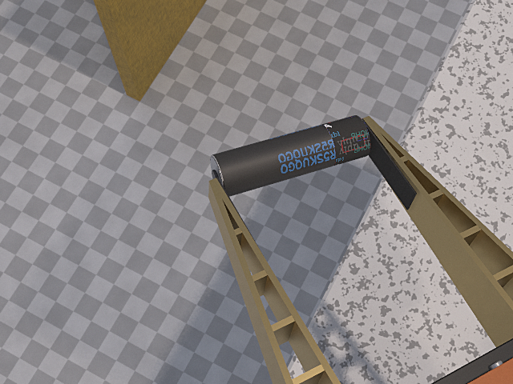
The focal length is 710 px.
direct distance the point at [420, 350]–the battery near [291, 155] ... 16.9 cm
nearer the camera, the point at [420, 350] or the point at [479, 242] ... the point at [479, 242]
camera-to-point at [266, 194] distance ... 134.9 cm
